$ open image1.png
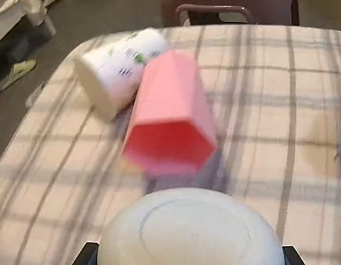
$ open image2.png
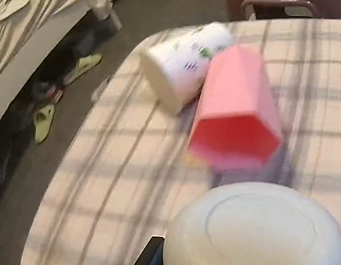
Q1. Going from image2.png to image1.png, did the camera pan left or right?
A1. right

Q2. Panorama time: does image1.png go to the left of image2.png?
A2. no

